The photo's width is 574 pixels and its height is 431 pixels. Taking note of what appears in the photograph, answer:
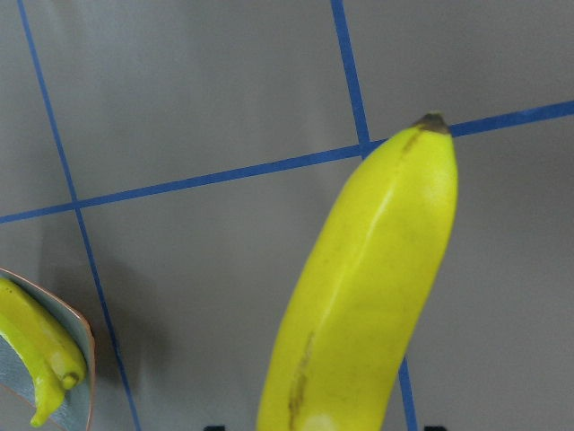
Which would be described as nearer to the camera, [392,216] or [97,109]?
[392,216]

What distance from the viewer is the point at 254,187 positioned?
0.427 meters

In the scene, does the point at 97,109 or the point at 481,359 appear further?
the point at 97,109

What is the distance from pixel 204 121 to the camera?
0.436m

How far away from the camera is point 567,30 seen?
0.289m

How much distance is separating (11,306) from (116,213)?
0.198 m

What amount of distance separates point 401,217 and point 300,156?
285mm

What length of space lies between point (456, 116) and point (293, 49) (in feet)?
0.510

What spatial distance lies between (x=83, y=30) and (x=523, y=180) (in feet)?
1.599

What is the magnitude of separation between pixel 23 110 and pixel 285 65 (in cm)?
39.6

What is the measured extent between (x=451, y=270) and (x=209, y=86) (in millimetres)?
293

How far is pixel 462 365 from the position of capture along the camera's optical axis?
0.373 meters

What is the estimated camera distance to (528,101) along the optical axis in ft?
1.010

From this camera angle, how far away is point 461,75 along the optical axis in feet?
1.062

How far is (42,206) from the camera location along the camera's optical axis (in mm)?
585

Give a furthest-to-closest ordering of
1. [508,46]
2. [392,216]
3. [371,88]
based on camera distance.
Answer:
[371,88]
[508,46]
[392,216]

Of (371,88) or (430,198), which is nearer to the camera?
(430,198)

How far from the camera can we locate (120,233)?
52.9 centimetres

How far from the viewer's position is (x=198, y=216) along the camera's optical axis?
46.8 centimetres

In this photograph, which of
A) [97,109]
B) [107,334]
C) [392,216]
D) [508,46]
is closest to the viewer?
[392,216]

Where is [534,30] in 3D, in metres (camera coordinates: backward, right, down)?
(-0.297, 0.178, -0.132)

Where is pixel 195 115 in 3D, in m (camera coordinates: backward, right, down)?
(-0.439, -0.097, -0.105)

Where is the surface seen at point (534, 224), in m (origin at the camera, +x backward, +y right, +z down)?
(-0.324, 0.194, 0.008)
